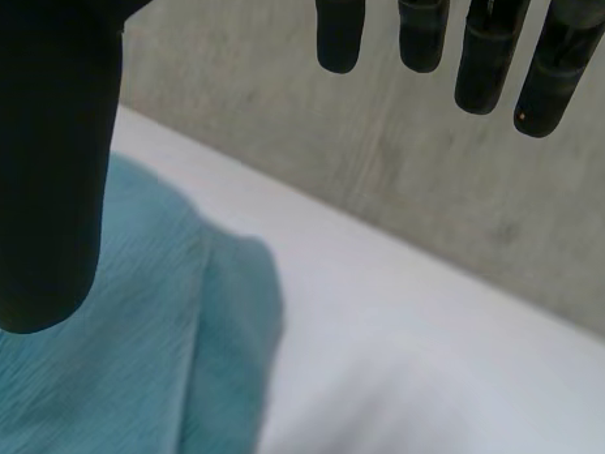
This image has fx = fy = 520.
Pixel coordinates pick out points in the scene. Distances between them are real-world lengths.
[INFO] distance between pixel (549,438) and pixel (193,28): 29.1 inches
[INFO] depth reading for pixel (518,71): 23.4 inches
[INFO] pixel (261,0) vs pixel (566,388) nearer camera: Pixel (566,388)
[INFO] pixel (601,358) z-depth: 22.6 inches
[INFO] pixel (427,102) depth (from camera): 25.9 inches
